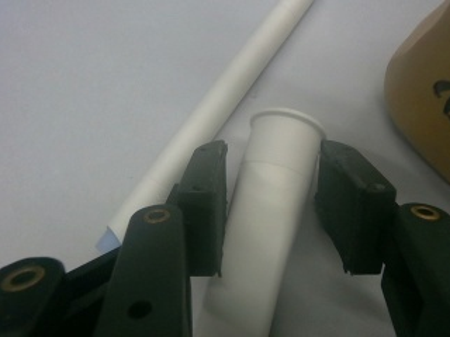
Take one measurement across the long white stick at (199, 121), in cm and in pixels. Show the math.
Actual size ≈ 1.2 cm
Opposite edges: (190, 114), (216, 134)
Size in pixels = √((216 − 190)² + (134 − 114)²) = 33 px
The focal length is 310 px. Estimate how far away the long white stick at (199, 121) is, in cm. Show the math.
Distance from the camera = focal length × actual size ÷ size in pixels = 310 × 1.2 ÷ 33 = 11.3 cm
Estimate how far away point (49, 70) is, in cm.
14.2
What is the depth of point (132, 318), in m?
0.05
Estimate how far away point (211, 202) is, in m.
0.07
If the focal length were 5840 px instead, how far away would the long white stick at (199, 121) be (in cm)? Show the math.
Distance from the camera = focal length × actual size ÷ size in pixels = 5840 × 1.2 ÷ 33 = 212.4 cm
